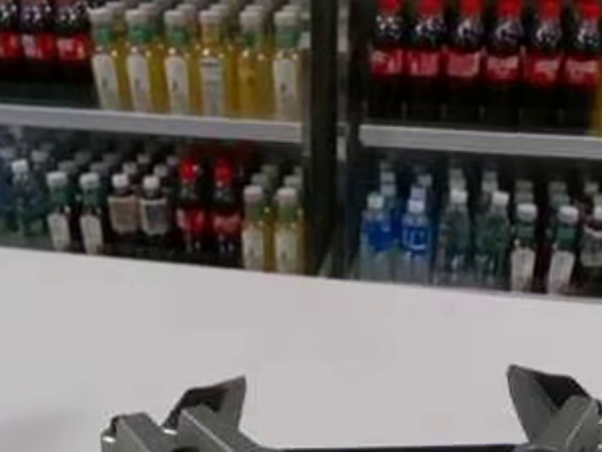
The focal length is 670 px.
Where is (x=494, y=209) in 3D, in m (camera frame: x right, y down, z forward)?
(0.377, -0.031, 1.265)

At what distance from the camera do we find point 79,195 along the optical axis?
1.480 metres

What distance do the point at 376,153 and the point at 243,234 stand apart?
1.159 ft

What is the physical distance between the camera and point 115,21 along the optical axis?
1.340 m

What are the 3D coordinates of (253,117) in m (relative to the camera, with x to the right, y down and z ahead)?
(-0.089, -0.212, 1.333)

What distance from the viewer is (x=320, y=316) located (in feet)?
1.790

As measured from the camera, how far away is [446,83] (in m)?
1.234

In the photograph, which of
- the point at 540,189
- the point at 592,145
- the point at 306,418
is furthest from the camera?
the point at 540,189

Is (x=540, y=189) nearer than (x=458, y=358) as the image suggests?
No

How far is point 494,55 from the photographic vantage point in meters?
1.190

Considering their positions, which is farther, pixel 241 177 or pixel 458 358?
pixel 241 177

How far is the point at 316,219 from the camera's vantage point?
1.300m

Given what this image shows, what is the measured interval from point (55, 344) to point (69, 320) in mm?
32

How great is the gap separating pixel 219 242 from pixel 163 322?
0.887m

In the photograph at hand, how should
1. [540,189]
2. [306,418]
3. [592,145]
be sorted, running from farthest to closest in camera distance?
[540,189], [592,145], [306,418]

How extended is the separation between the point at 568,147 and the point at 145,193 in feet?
2.798

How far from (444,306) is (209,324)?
0.642ft

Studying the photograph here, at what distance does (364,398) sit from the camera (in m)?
0.453

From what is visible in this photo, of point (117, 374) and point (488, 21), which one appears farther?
point (488, 21)

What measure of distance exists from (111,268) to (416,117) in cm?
78.6

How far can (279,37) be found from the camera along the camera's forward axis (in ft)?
4.177

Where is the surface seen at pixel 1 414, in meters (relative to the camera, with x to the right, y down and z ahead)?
(-0.196, 0.124, 0.452)

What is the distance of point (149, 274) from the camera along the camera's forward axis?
0.615m
